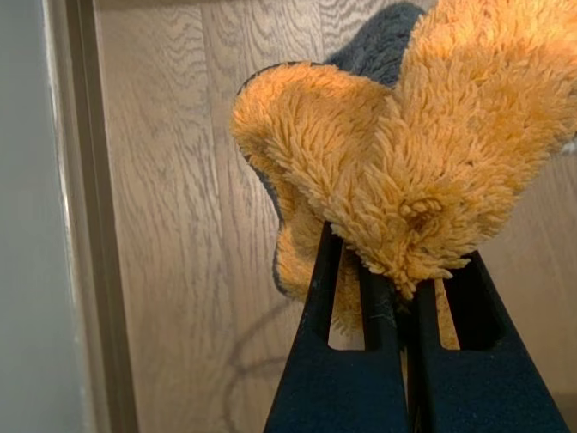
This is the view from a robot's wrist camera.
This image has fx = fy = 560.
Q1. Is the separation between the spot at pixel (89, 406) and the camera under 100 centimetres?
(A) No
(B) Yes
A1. (B)

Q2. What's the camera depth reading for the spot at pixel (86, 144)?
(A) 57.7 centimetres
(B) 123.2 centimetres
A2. (A)

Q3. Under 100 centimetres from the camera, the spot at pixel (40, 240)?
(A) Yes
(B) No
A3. (A)

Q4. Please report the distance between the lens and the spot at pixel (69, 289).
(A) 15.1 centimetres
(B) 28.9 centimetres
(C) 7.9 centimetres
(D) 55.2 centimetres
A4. (D)

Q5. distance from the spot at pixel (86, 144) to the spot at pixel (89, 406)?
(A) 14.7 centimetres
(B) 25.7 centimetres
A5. (B)

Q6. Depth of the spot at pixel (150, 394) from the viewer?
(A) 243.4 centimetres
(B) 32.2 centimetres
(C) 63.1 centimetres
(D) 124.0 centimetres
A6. (C)

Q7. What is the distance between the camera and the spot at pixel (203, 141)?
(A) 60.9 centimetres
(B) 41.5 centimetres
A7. (A)

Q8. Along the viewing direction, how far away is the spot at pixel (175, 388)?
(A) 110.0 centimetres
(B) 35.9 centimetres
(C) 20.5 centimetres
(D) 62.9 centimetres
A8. (D)

